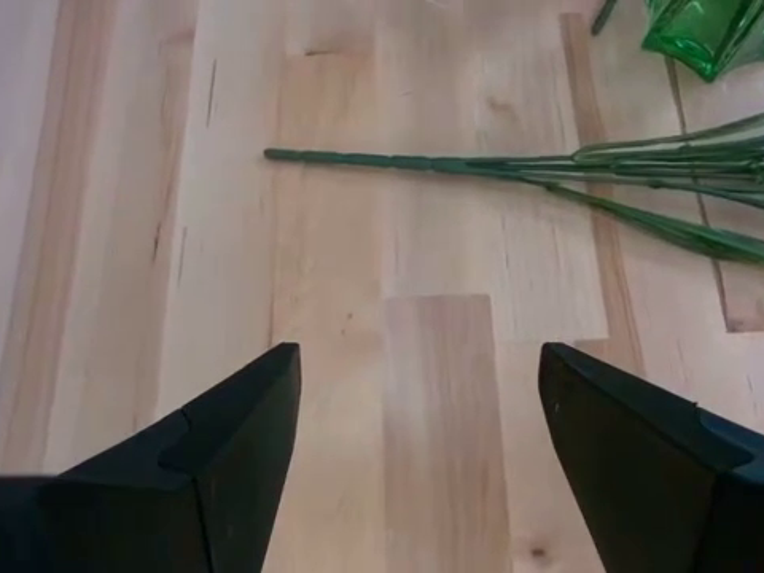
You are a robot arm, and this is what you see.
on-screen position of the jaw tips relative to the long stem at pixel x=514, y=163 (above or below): below
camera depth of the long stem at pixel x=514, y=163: 22 centimetres
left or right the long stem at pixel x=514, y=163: right
